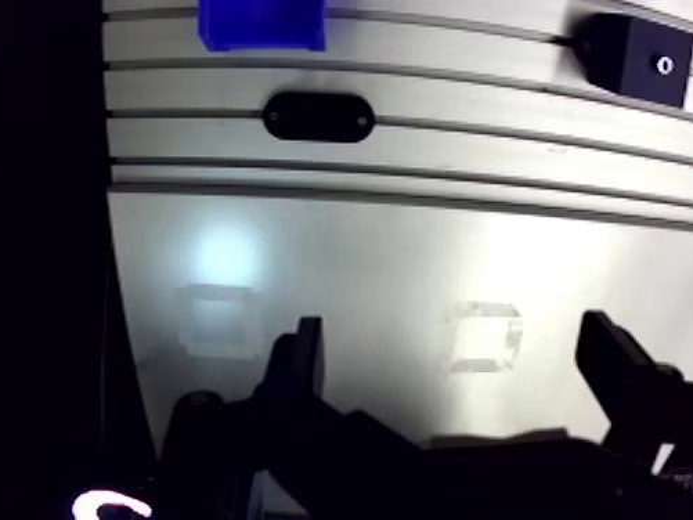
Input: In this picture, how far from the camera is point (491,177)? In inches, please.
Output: about 20.5in
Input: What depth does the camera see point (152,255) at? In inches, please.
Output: about 21.4in
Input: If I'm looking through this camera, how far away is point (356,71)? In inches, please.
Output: about 18.7in
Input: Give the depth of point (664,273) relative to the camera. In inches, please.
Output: about 21.8in
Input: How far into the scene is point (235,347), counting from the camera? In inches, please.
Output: about 23.5in
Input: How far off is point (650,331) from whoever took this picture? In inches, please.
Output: about 23.4in
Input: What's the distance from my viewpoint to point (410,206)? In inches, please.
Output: about 20.5in
